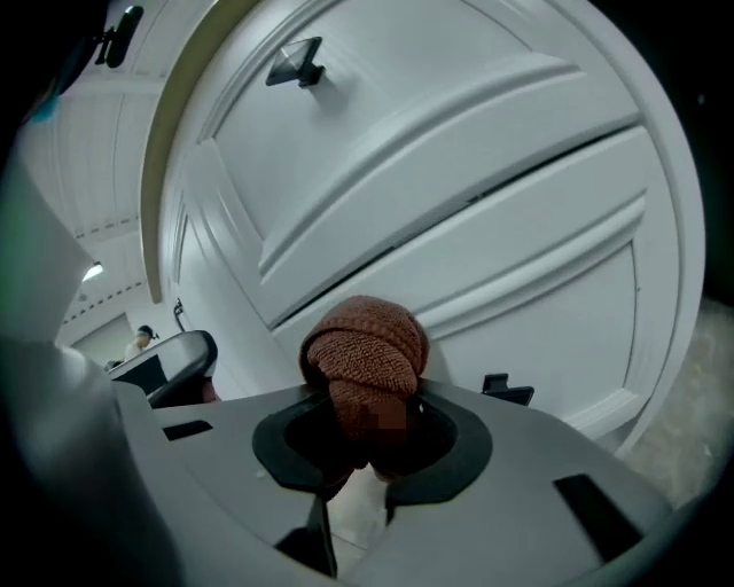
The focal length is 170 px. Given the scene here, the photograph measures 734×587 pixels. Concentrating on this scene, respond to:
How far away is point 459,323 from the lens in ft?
0.254

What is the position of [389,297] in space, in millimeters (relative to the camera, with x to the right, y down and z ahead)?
(9, 3, 83)

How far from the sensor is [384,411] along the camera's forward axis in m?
0.070

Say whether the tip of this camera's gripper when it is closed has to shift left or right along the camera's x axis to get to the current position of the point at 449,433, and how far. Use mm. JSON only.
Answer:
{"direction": "right", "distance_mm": 38}

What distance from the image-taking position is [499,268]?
0.202ft

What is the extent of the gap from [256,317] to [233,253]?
5.7cm

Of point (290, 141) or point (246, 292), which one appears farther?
point (246, 292)

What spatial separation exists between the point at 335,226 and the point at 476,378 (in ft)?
0.386

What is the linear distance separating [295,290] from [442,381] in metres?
0.109

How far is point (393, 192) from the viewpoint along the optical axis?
0.219 ft

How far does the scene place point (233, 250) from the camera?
11.5 cm

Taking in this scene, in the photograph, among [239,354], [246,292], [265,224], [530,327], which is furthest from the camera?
[239,354]

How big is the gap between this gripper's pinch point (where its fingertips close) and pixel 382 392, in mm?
39

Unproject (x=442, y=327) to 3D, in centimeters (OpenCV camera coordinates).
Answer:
(3.5, 1.8, 8.0)

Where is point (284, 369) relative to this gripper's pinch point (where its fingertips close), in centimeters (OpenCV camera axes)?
(-7.6, 2.4, 4.4)

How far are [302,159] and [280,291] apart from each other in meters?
0.083

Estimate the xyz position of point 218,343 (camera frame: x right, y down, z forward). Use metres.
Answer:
(-0.238, 0.082, 0.213)

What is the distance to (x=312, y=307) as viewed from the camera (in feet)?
0.341

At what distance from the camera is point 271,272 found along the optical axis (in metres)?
0.107

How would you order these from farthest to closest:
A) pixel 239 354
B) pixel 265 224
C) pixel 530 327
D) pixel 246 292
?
1. pixel 239 354
2. pixel 246 292
3. pixel 265 224
4. pixel 530 327

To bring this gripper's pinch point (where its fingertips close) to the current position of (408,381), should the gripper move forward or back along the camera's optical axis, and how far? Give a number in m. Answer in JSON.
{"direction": "back", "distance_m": 0.032}

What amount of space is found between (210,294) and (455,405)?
0.852ft

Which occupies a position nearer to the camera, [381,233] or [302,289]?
[381,233]

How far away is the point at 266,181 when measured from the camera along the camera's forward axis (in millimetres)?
90

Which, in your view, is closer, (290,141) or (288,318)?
(290,141)

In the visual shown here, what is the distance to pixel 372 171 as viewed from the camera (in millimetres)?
67

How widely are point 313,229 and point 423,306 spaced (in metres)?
0.068
